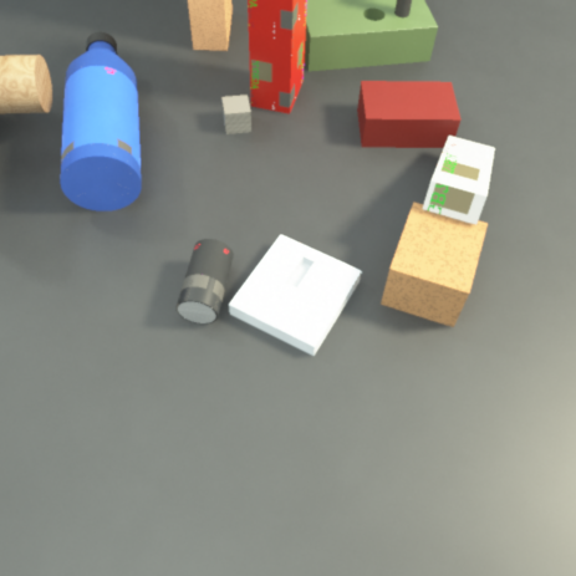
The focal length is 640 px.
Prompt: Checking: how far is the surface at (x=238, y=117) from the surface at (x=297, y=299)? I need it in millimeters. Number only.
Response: 214

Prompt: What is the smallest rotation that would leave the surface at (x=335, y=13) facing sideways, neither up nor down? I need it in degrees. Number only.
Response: 90

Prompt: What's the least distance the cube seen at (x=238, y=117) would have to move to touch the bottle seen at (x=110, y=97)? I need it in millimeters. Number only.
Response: 80

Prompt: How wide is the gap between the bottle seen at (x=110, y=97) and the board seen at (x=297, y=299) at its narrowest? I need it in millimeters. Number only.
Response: 126

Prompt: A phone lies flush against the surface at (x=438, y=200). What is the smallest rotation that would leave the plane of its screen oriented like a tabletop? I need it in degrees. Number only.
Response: 66

